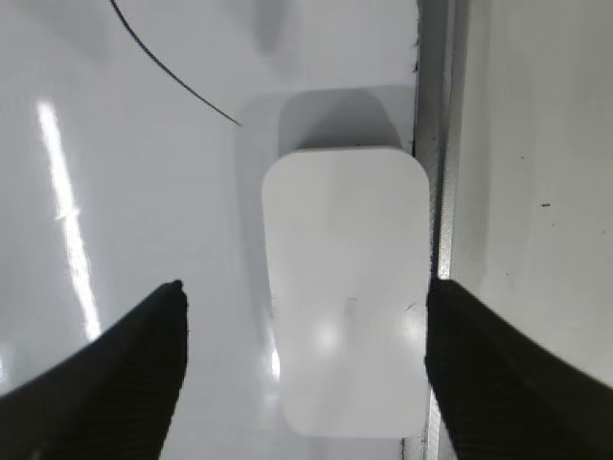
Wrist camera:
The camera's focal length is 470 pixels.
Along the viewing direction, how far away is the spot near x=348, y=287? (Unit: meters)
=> 0.192 metres
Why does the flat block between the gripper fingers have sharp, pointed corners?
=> It doesn't; its corners are rounded.
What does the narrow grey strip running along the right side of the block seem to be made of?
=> It looks like metal.
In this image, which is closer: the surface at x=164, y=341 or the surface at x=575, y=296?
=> the surface at x=164, y=341
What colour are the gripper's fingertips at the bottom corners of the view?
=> The gripper's fingertips are black.
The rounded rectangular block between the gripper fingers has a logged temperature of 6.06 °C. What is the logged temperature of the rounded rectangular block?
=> 6.06 °C
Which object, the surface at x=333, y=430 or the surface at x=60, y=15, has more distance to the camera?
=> the surface at x=333, y=430
